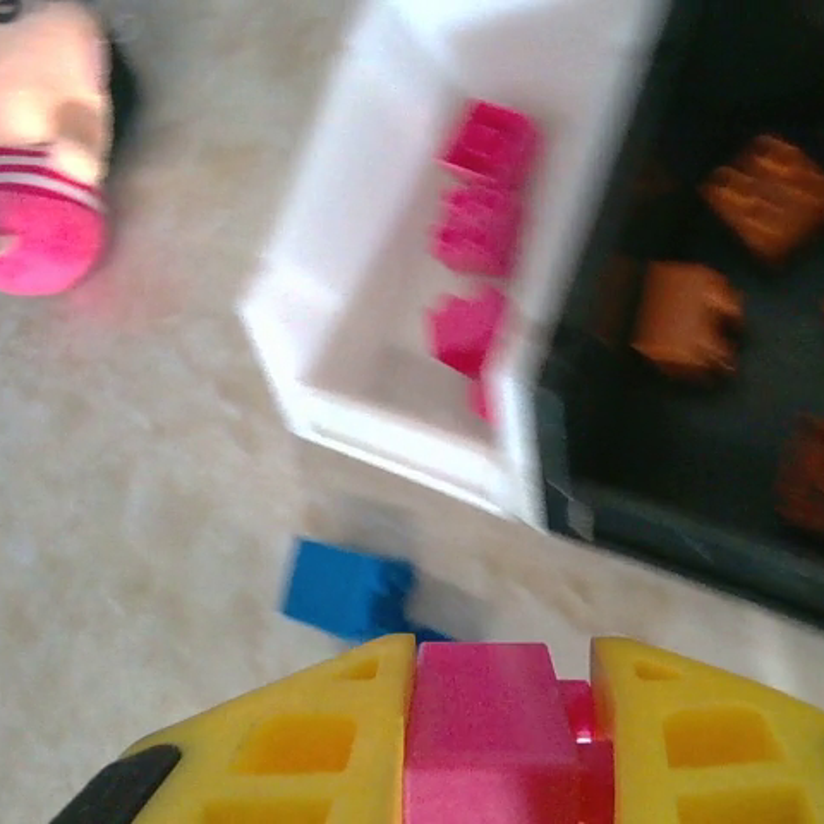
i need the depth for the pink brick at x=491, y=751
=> 6.4 cm
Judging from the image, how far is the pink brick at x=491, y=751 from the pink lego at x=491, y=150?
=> 26.1 cm
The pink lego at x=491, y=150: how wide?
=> 3.5 cm
